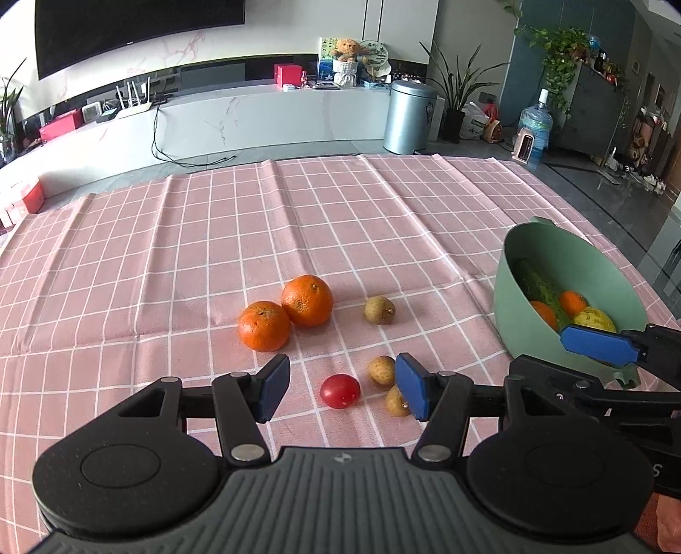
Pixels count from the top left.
Report the point-to-point distance between the cucumber at pixel (535, 287) and the large orange at pixel (306, 297). Round it.
Answer: About 23 cm.
I'm curious how wide the large orange at pixel (306, 297) is. Round it.
Answer: I'd put it at 4 cm.
Camera-to-pink checked cloth range? Round it.
Answer: Estimated at 29 cm.
